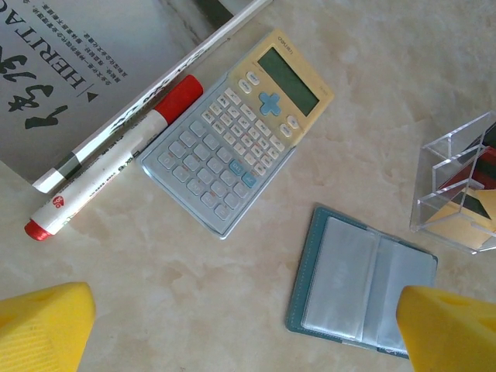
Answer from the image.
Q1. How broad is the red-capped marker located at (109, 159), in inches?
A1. Measured across, the red-capped marker located at (109, 159) comes to 0.6 in.

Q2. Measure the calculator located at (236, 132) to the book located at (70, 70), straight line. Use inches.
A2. The 3D distance between the calculator located at (236, 132) and the book located at (70, 70) comes to 4.3 in.

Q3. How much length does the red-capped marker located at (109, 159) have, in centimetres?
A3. At its longest, the red-capped marker located at (109, 159) measures roughly 14.4 cm.

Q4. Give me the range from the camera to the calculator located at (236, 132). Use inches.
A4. The calculator located at (236, 132) is at a depth of 8.8 in.

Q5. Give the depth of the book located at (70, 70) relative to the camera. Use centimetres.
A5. The distance between the lens and the book located at (70, 70) is 16.4 cm.

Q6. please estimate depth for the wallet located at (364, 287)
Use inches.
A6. The camera sees the wallet located at (364, 287) at a depth of 10.5 in.

